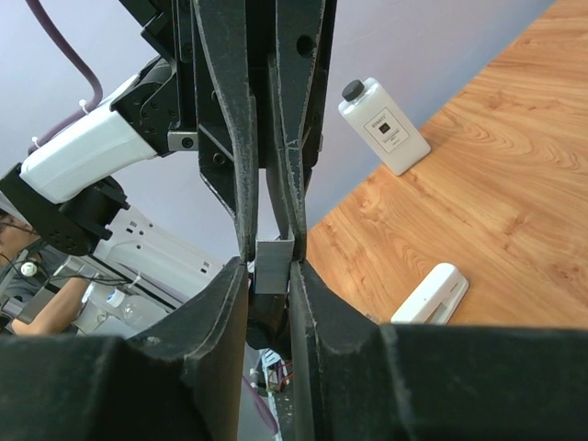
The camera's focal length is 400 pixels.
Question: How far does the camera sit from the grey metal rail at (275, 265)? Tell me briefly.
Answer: Around 0.137 metres.

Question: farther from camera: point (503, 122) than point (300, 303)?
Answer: Yes.

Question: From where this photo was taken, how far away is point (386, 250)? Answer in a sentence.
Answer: That's 0.624 metres.

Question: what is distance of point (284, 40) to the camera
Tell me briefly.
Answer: Close to 0.150 metres.

